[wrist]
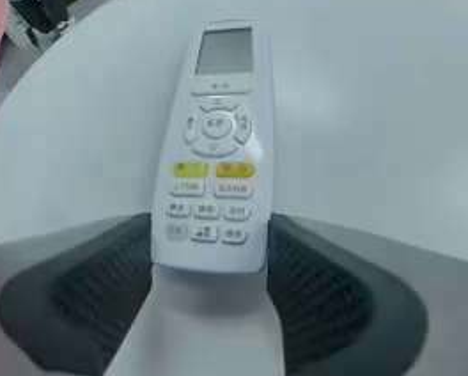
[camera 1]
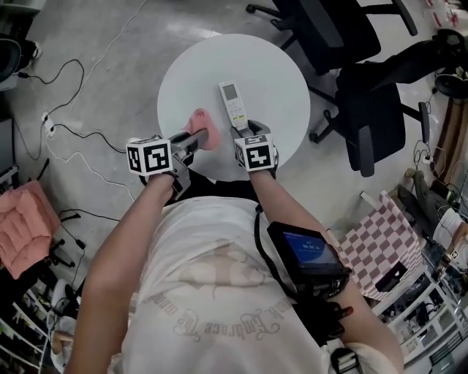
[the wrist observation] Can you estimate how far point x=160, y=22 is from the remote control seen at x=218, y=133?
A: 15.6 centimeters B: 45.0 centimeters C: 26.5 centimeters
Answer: A
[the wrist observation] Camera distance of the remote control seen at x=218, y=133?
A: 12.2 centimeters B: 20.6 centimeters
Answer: A
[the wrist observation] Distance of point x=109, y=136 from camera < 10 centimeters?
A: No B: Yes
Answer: A
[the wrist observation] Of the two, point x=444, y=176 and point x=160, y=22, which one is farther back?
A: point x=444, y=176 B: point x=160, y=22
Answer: B
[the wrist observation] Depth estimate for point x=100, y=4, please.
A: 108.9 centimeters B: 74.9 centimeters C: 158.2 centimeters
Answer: C
